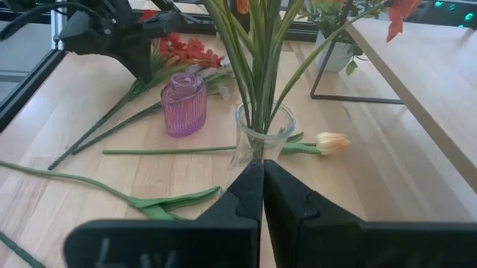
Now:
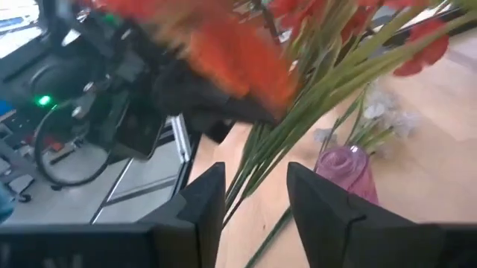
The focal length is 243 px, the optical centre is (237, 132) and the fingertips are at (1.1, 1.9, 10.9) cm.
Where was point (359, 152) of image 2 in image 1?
[201, 81]
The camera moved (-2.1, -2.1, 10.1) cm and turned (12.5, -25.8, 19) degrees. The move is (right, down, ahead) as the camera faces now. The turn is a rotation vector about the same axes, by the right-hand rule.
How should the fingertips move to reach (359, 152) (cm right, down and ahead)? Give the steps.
In image 1: (201, 81)
Lens distortion: small
Corrected for the turn = (201, 81) rotated by (-12.5, 25.8, -19) degrees = (305, 130)
Shift in x = 305 - 359 = -54 px
Pixels from centre = 305 - 237 = 68 px
Depth = (focal length · move right - pixels from centre · move ahead) / shift = (243 · (-2.1) - 68 · 10.1) / (-54) = (-510.3 - 686.8) / (-54) = -1197.1 / (-54) = 22.2 cm
Right of the camera ≈ 11.3 cm
Down from the camera ≈ 1.8 cm
Offset = (right, down, depth) - fingertips = (11.3, 1.8, 22.2) - (1.1, 1.9, 10.9) = (10.2, -0.1, 11.3) cm
Is that point where the fingertips would close? no
